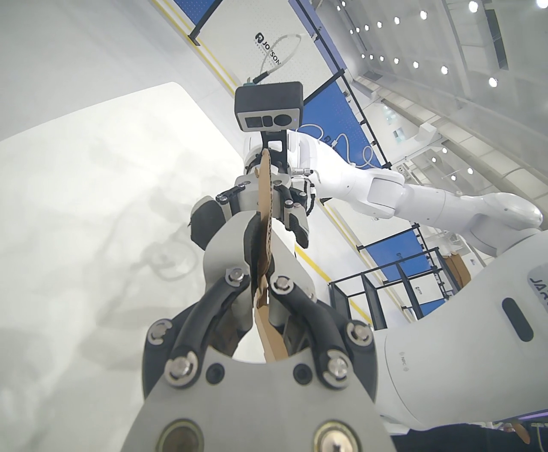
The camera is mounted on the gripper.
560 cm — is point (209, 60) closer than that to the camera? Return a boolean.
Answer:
true
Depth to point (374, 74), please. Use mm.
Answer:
5239 mm
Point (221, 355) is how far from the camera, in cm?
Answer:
6.3 cm
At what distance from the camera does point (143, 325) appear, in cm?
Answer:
25.0 cm
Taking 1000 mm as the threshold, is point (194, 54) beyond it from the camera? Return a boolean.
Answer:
true
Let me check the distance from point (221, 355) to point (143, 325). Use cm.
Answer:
24.5 cm
